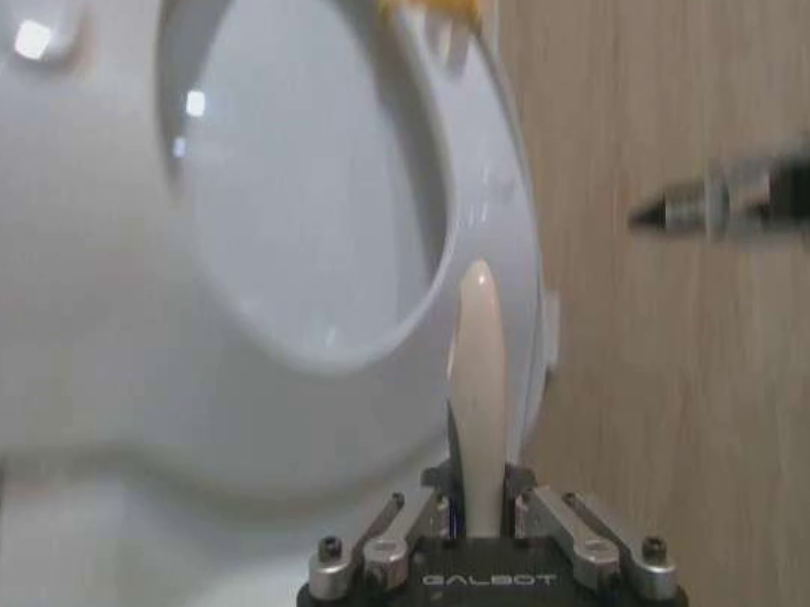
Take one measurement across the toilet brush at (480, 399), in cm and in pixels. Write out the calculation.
True size ≈ 2.2 cm
Edge pixels: (448, 399), (505, 399)
Size in the image = 505 - 448 = 57 px
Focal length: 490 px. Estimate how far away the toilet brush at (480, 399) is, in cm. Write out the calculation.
Distance = focal length * true size / size in the image = 490 * 2.2 / 57 = 18.9 cm
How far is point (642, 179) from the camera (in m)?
0.679
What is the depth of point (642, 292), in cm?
67.0
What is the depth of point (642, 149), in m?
0.681
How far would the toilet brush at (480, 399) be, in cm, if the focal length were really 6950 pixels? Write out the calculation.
Distance = focal length * true size / size in the image = 6950 * 2.2 / 57 = 268.2 cm
